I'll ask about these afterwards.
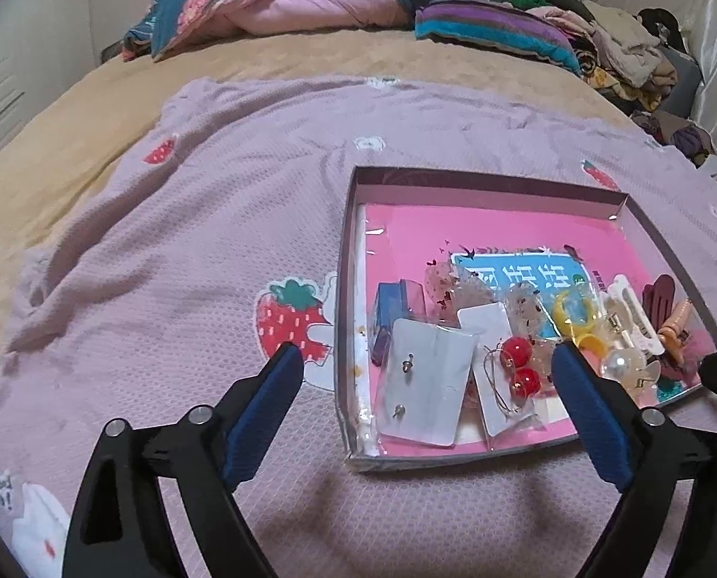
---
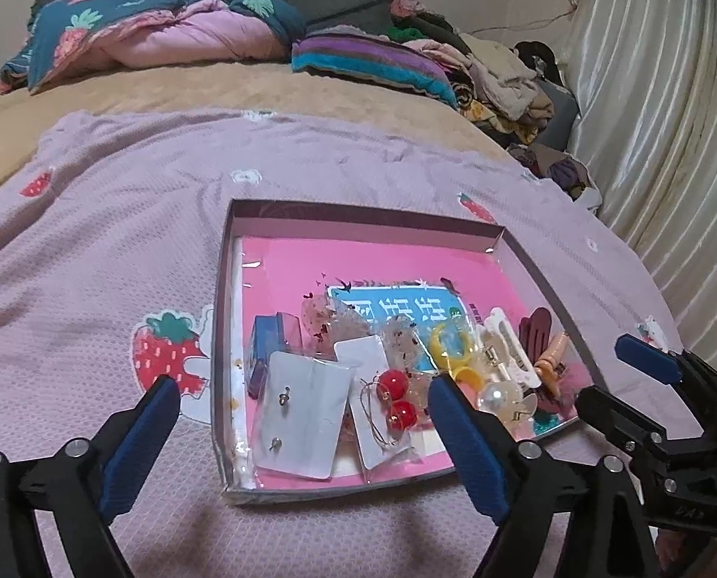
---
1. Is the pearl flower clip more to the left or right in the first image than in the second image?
right
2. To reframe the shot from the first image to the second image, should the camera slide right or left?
right
